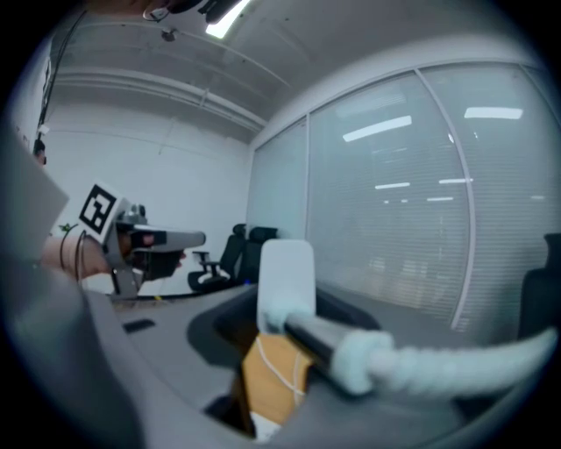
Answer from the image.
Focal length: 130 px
I'd like to know the distance between pixel (223, 245) and pixel (258, 240).
A: 0.56 m
B: 0.81 m
C: 1.17 m
B: 0.81 m

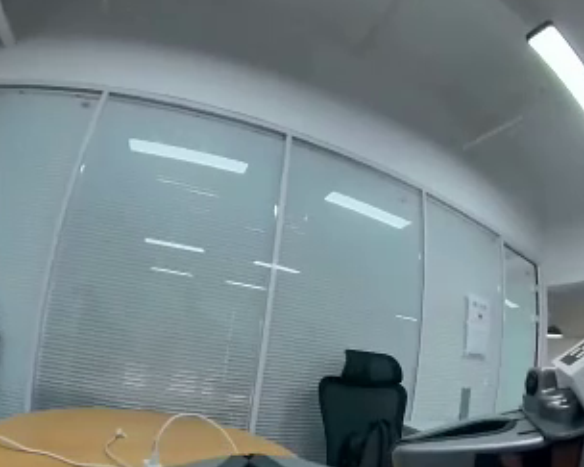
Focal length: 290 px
I'd like to know the distance between pixel (329, 252) and pixel (235, 72).
A: 1.26 m
B: 2.17 m
A: 1.26 m

